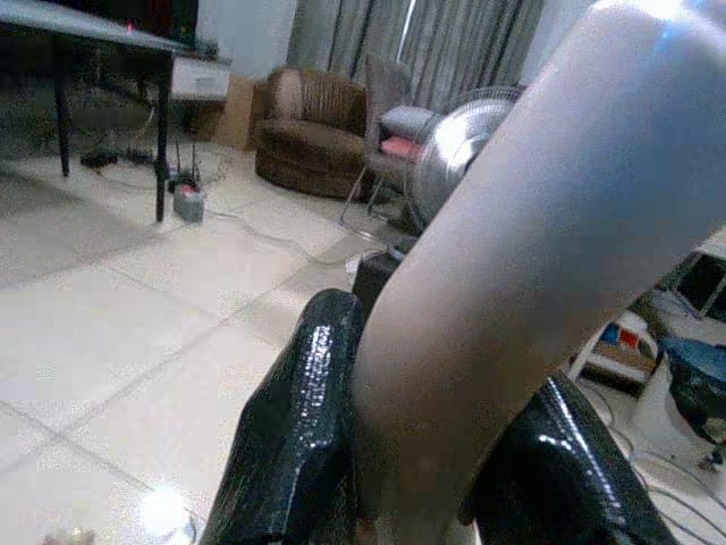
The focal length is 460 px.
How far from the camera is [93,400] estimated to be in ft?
3.162

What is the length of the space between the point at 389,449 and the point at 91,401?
1.094 meters

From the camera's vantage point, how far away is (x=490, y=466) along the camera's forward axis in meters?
0.063

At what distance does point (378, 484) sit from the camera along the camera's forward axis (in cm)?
6.3

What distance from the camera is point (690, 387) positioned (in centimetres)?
113.3

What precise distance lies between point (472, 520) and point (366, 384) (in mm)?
29

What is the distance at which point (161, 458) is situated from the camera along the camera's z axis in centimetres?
88.1

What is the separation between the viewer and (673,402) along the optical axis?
3.831 feet

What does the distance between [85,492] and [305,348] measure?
94.5cm

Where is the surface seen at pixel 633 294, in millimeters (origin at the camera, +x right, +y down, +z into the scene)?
(38, 4, 64)

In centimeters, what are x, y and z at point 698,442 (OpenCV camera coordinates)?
(84.1, 43.4, 115.4)

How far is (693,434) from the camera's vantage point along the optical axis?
45.31 inches

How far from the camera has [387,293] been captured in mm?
61

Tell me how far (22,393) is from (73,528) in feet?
1.121

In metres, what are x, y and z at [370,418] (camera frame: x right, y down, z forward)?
(0.001, 0.020, 0.060)

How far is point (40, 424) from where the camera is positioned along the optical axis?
891mm

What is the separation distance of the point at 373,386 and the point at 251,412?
0.016 metres

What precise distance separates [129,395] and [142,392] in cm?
2.6
